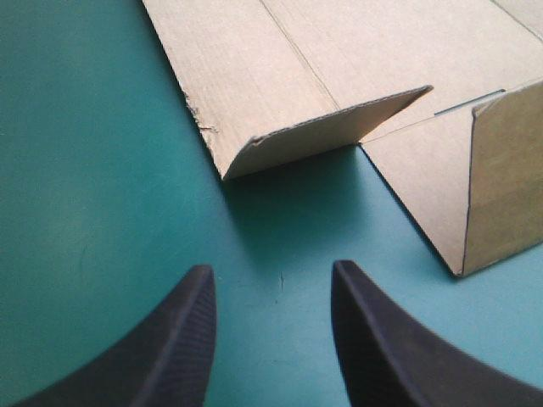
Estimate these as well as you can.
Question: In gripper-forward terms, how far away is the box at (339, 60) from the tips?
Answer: 23.2 centimeters

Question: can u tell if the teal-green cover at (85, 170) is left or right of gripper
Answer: left

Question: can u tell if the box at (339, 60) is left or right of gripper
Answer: right

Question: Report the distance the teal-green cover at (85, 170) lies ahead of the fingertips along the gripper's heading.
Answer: 15.5 centimeters

